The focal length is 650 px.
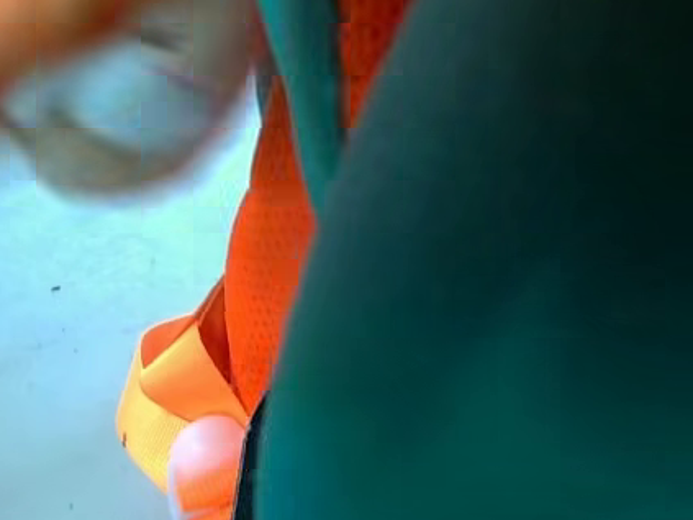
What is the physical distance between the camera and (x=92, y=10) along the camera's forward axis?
0.204 ft

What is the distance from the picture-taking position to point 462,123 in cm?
6.3

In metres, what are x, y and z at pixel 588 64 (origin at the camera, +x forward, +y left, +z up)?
(0.057, -0.022, 0.018)

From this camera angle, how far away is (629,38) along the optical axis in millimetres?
56

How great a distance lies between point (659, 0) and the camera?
5.5 centimetres

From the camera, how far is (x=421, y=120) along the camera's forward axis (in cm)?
6.5

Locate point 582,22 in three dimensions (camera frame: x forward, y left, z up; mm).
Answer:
(56, -21, 21)

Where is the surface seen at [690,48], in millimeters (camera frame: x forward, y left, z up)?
(56, -31, 19)

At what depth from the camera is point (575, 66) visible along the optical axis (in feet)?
0.187

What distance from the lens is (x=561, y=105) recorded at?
0.191ft

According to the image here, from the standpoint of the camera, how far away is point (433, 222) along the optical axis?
0.221ft

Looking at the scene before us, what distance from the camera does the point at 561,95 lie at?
58 mm
